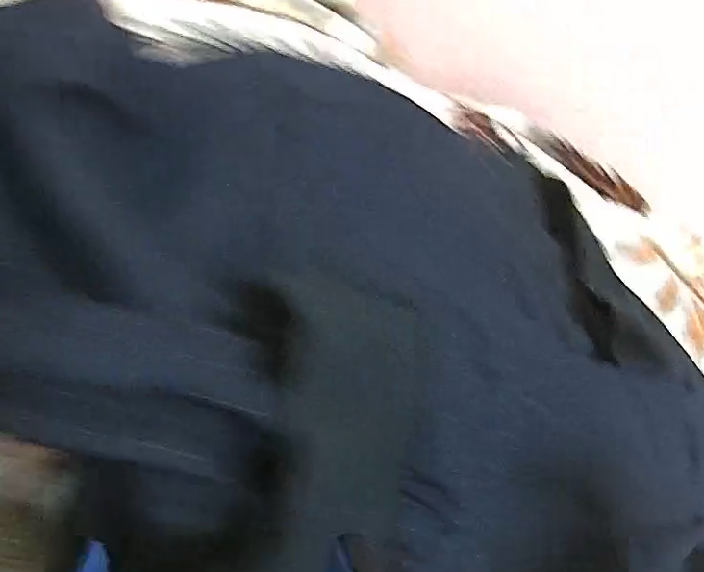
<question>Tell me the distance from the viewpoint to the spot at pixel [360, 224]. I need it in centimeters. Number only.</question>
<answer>20.4</answer>
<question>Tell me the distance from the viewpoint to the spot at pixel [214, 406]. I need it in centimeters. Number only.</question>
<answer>12.9</answer>
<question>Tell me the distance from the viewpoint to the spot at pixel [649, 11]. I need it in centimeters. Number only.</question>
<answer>38.4</answer>
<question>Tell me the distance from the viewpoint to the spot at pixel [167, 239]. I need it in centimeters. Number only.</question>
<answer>15.0</answer>
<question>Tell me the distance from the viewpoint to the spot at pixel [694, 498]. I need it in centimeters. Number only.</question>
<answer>26.7</answer>
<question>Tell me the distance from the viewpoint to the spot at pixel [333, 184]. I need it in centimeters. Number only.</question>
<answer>20.5</answer>
